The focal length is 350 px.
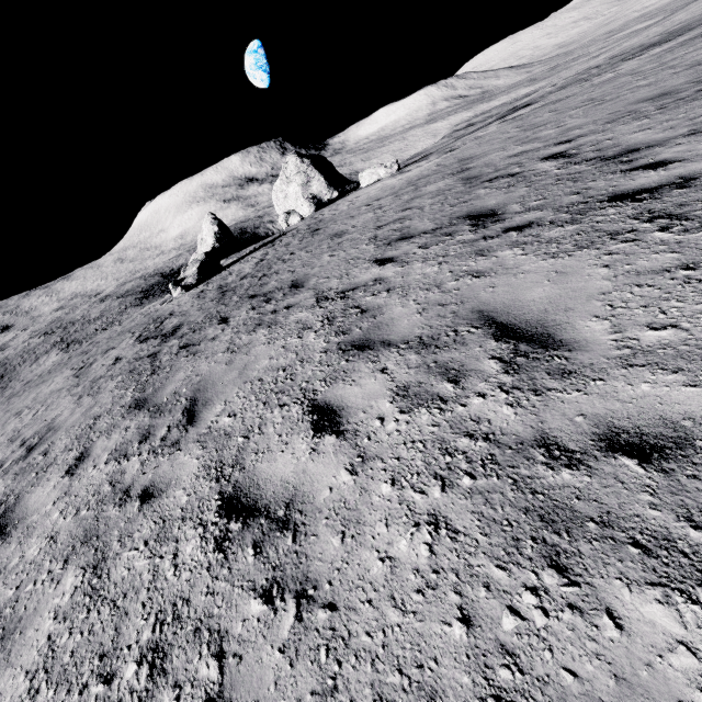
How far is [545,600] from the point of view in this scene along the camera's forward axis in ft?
5.18

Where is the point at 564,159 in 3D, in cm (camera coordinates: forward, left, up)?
(716, -435, 391)

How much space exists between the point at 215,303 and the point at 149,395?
207 inches

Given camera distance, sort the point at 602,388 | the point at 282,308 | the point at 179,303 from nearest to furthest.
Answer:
the point at 602,388
the point at 282,308
the point at 179,303

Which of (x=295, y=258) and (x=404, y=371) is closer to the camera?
(x=404, y=371)

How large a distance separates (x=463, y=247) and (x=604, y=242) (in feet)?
6.60

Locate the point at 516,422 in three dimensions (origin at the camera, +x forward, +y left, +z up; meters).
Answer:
(2.40, -1.13, -0.49)

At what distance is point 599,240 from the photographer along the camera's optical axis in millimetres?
3910

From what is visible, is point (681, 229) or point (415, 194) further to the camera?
point (415, 194)

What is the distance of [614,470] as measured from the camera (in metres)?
1.90

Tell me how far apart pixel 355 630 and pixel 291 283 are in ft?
24.5

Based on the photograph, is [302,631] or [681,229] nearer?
[302,631]

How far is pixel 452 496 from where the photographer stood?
2166 mm

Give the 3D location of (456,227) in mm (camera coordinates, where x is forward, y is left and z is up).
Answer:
(6477, -1953, 2277)

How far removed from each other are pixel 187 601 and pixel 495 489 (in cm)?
217

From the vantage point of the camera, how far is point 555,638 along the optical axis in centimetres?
146

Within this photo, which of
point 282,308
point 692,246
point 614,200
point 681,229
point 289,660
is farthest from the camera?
point 282,308

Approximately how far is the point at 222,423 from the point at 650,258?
469 centimetres

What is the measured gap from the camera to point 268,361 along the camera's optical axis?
5.03 meters

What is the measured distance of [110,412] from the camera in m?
6.13

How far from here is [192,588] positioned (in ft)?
8.00

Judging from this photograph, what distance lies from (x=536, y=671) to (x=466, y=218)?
6643mm

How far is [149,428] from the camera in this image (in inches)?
192
